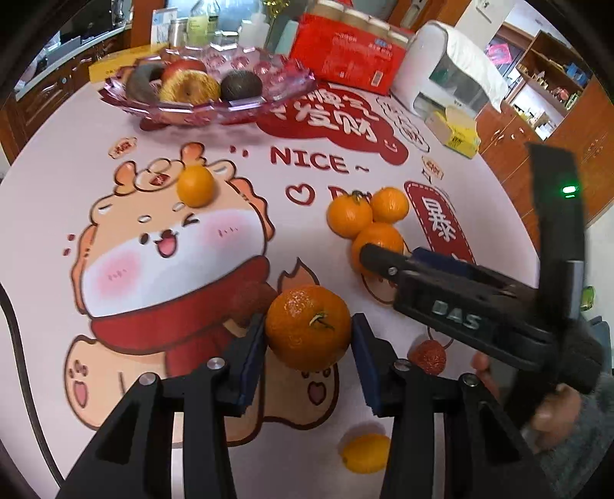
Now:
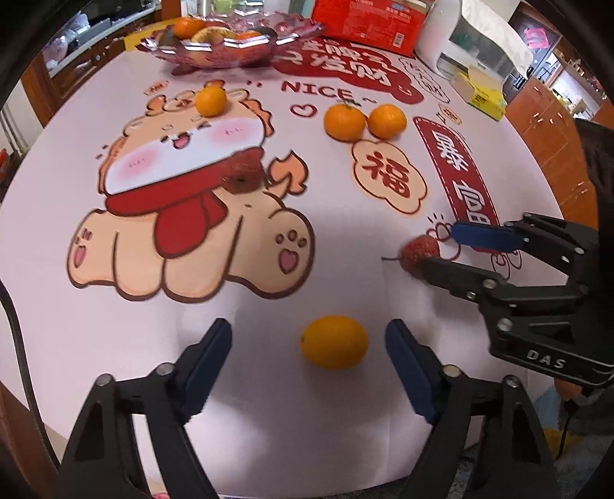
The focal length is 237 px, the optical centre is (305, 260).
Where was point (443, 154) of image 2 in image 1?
[435, 226]
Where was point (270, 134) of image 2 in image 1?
[271, 235]
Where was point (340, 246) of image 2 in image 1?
hidden
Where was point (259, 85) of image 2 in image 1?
[245, 153]
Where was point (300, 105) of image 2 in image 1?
[296, 186]
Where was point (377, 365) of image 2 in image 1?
hidden
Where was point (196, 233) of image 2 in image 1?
hidden
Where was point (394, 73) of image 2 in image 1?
[376, 122]
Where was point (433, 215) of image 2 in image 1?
hidden
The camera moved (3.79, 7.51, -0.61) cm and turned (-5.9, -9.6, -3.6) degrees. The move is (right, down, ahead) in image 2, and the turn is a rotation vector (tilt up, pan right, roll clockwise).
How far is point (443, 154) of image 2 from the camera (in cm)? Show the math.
Match in image 1: (435, 226)
Lens distortion: too large to triangulate
Depth ≈ 23.6 cm
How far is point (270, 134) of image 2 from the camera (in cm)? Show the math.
Match in image 1: (271, 235)
Lens distortion: too large to triangulate
Depth ≈ 19.3 cm
